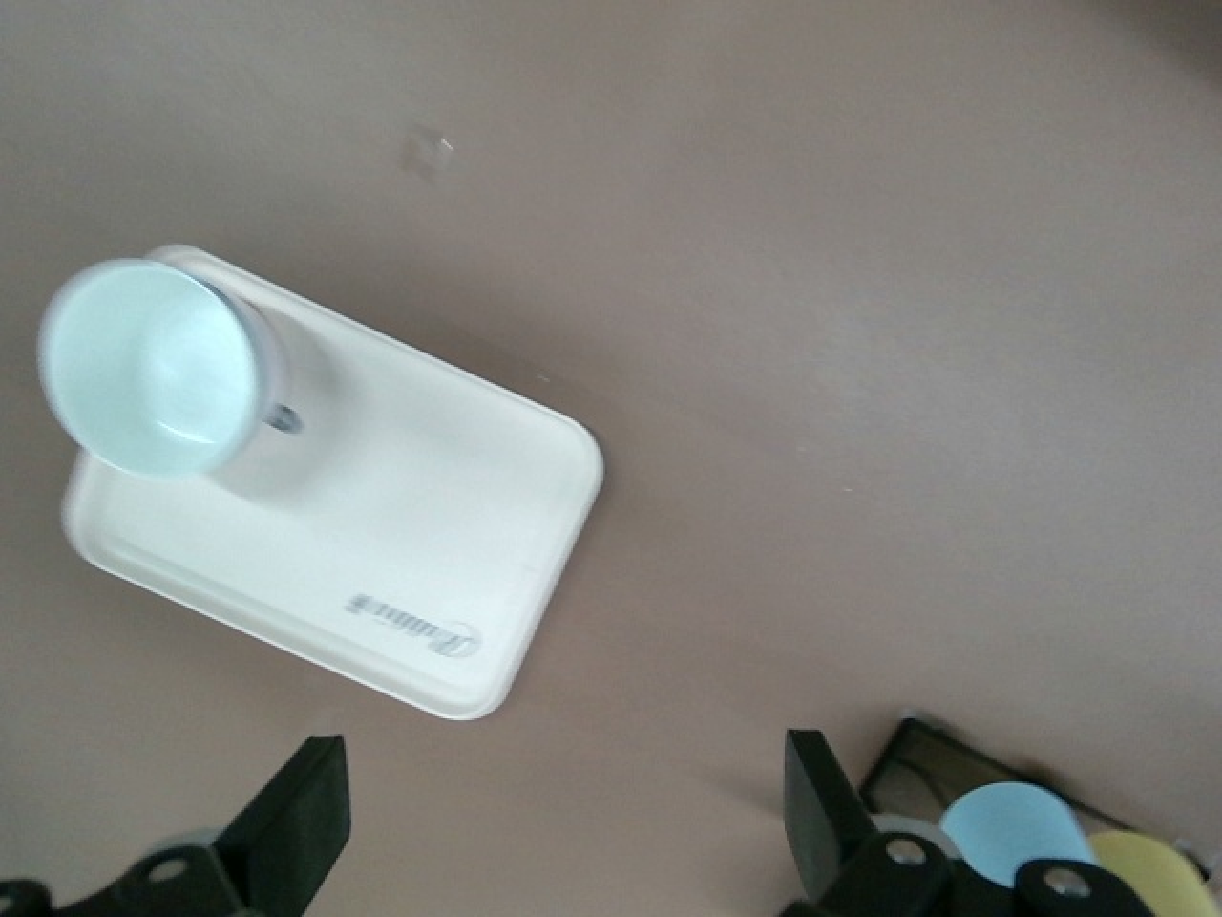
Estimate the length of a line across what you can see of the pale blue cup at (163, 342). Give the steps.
Real span ≈ 11.7 cm
Opposite edges: (104, 460), (195, 279)
Span in the image = √((195 - 104)² + (460 - 279)²) = 203 px
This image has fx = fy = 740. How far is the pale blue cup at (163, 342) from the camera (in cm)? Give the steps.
Depth = focal length · real span / span in the image = 740 · 11.7 / 203 = 42.7 cm
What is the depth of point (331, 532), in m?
0.480
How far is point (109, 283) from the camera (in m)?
0.402
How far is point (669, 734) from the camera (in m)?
0.498
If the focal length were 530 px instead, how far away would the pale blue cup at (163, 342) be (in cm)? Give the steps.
Depth = focal length · real span / span in the image = 530 · 11.7 / 203 = 30.5 cm
